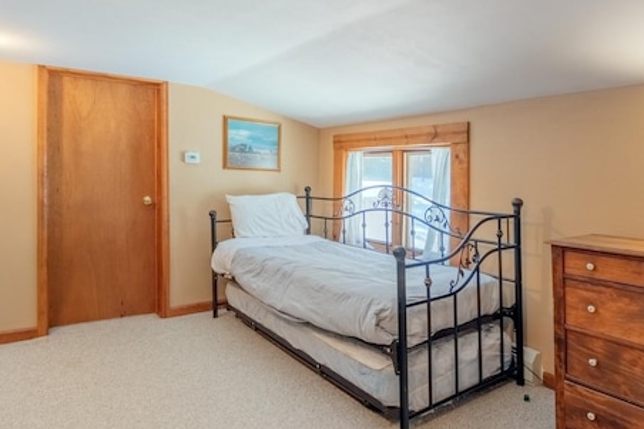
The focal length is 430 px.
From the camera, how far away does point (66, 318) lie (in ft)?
11.0

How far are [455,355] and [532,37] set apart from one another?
1.56m

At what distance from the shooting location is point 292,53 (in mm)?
2665

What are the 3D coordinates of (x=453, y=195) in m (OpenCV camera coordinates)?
(0.92, -0.13, 3.06)

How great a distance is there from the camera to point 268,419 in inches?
83.1

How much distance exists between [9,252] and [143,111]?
150cm

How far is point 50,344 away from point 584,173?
11.9 feet

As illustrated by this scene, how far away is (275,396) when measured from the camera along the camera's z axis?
234 centimetres

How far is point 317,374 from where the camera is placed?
2624mm

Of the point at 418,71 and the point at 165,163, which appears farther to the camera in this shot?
the point at 165,163

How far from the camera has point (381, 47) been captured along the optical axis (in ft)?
7.75

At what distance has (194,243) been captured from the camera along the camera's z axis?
3.76 m

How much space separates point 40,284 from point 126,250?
0.68 meters

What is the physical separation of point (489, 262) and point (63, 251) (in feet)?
10.5

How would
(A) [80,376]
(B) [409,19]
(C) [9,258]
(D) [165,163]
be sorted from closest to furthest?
(B) [409,19] < (A) [80,376] < (C) [9,258] < (D) [165,163]

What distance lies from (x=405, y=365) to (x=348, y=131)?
256 centimetres

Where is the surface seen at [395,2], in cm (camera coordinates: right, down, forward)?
(32, -94, 189)

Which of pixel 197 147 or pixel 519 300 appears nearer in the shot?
pixel 519 300

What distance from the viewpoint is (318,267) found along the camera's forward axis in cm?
272

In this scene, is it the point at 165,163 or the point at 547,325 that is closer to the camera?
the point at 547,325

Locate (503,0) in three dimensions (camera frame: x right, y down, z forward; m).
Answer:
(0.72, -0.86, 1.74)

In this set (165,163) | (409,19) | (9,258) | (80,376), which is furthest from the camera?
(165,163)

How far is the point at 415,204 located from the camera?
3.46 meters
